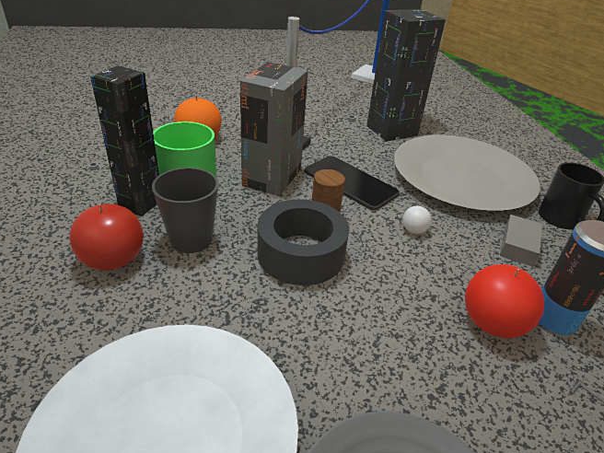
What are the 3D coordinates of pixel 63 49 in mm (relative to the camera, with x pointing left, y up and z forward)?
(592, 440, 1157)

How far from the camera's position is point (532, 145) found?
91.4 centimetres

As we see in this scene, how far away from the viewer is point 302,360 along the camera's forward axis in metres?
0.484

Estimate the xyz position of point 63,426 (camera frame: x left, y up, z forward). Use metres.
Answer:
(0.203, -0.171, 0.403)

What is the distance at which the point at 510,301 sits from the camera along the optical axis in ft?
1.566

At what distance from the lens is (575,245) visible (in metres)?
0.472

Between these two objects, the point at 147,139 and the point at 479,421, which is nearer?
the point at 479,421

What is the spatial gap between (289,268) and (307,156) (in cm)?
31.7

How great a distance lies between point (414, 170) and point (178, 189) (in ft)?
1.318

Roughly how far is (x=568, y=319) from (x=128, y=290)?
19.77 inches

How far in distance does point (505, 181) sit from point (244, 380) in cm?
57.4

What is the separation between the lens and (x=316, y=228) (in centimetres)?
62.9

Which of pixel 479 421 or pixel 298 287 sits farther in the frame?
pixel 298 287

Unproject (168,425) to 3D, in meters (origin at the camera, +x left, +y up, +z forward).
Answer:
(0.119, -0.177, 0.417)

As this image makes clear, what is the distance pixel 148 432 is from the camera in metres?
0.412

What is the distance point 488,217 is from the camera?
70.8 cm

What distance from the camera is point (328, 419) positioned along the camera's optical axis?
0.435m

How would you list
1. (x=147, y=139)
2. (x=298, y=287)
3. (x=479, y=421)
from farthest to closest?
(x=147, y=139) > (x=298, y=287) > (x=479, y=421)

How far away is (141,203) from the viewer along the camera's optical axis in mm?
644

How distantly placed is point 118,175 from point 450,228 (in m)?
0.475

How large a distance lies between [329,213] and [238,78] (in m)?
0.609

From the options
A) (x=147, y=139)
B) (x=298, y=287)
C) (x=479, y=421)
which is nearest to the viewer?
(x=479, y=421)
